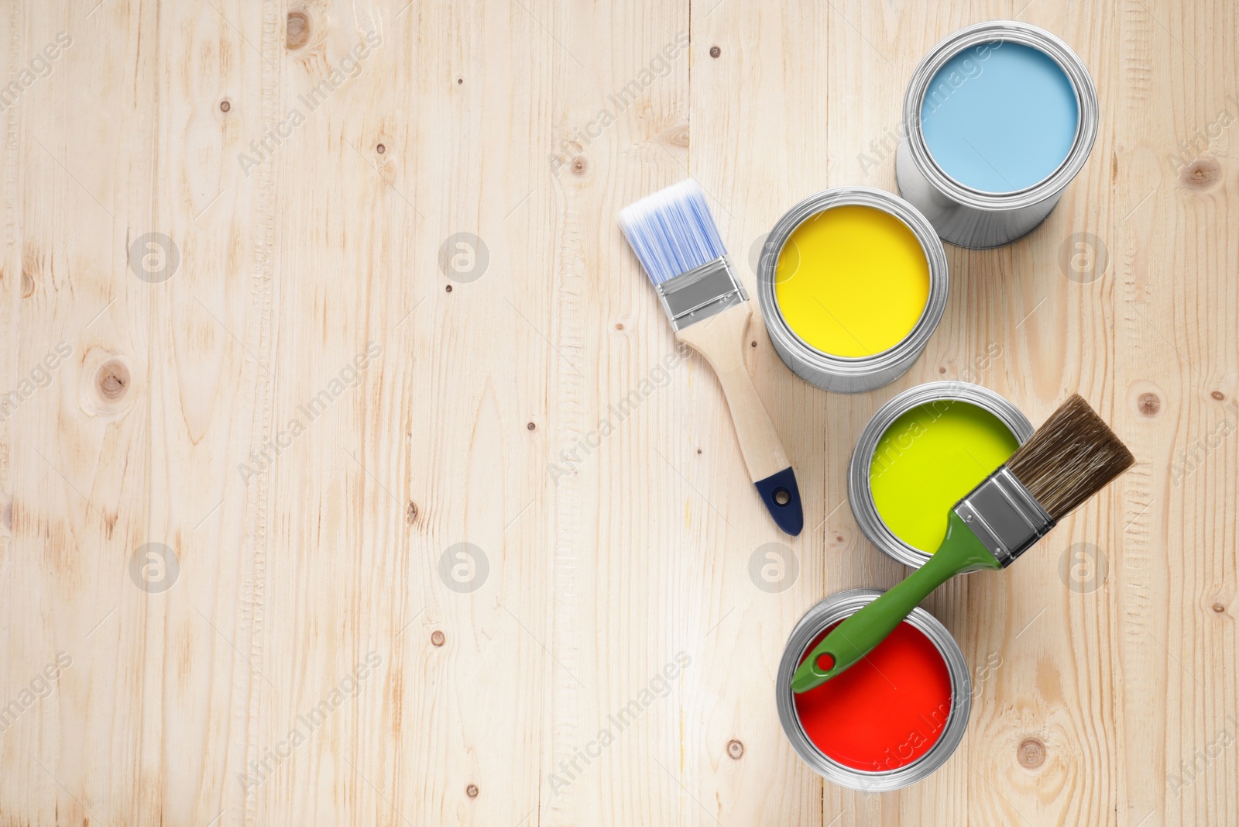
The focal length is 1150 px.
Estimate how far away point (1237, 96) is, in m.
0.666
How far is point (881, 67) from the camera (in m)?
0.677
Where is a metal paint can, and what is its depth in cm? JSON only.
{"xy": [962, 198], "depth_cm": 59.7}
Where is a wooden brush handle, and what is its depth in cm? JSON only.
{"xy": [747, 411], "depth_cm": 65.7}
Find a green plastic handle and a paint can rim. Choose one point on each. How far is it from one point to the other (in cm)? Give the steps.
Green plastic handle: pixel (894, 605), depth ≈ 57.4 cm
Paint can rim: pixel (846, 362), depth ≈ 60.9 cm
Offset in the image plane ≈ 12.4 cm
Depth offset = 60.9 - 57.4 = 3.5 cm
Total distance = sqrt(offset in the image plane^2 + depth offset^2) = sqrt(12.4^2 + 3.5^2) = 12.9 cm
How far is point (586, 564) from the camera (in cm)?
67.6
